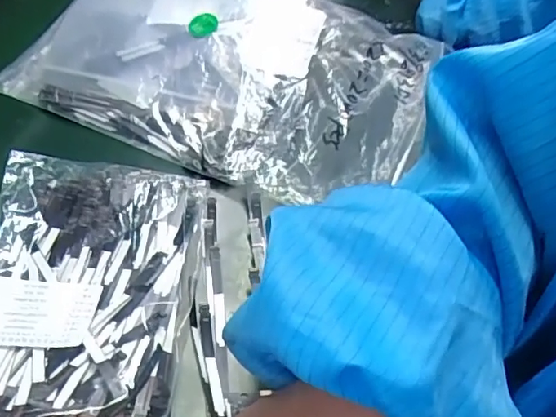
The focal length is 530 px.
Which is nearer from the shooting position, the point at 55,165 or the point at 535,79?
the point at 535,79

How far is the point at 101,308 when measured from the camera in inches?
12.29

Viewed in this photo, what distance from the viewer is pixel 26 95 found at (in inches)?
17.67

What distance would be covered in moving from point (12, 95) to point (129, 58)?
110 mm

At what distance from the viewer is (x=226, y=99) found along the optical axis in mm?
429

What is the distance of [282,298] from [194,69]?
0.291m

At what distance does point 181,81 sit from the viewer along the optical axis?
44.4 cm

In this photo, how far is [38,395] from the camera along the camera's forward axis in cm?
25.0

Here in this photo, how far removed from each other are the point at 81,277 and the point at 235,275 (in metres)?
0.100

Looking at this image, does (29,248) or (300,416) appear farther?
(29,248)

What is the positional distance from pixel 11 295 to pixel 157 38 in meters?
0.250

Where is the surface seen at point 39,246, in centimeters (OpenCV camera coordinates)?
(-16.0, 2.5, 34.2)

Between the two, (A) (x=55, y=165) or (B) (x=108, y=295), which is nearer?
(B) (x=108, y=295)

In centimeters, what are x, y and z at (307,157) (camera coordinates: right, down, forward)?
(2.0, -3.7, 41.0)

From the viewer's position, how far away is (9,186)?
0.367 meters

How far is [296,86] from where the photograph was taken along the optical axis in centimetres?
42.7

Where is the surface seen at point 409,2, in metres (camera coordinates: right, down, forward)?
(0.168, -0.268, 0.762)

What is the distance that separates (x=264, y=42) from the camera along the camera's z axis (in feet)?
1.445

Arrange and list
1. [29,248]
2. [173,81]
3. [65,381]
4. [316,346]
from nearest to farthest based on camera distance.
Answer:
[316,346]
[65,381]
[29,248]
[173,81]

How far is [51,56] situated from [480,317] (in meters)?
0.404

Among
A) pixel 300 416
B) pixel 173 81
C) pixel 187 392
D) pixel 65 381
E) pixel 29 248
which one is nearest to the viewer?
pixel 300 416

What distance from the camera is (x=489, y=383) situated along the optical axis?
0.210m

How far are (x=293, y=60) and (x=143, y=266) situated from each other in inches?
8.10
